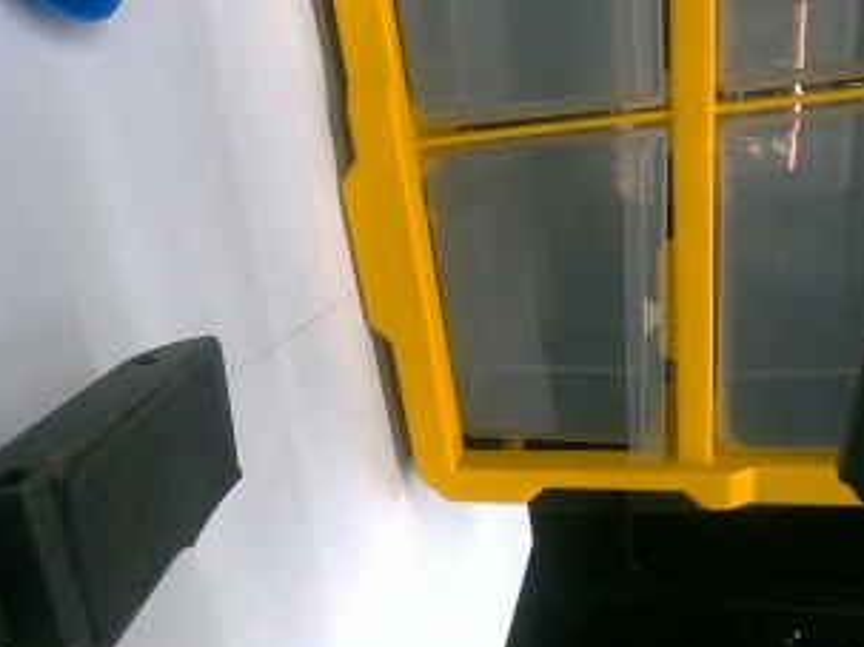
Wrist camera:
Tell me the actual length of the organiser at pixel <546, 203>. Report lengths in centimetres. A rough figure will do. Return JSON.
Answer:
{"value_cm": 11}
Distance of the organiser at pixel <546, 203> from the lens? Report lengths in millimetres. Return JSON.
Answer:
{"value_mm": 207}
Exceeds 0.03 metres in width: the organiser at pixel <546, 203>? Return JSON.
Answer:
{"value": true}
